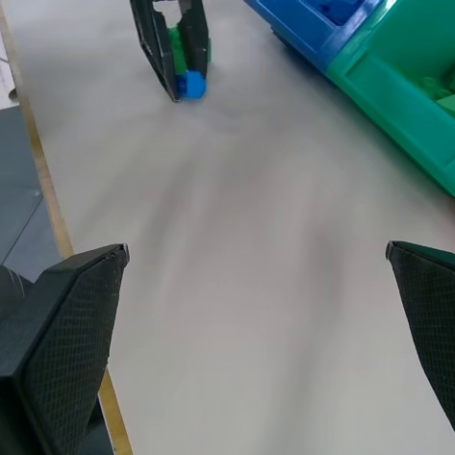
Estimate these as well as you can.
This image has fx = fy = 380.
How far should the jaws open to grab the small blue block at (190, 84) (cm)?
About 1.9 cm.

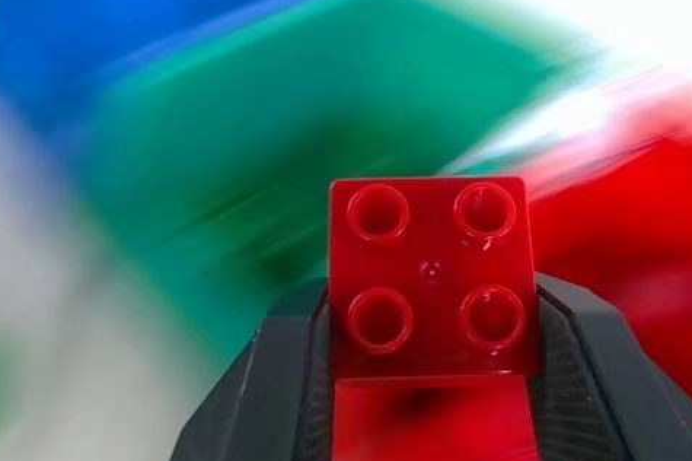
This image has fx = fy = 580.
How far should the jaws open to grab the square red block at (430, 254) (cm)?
About 3.1 cm.

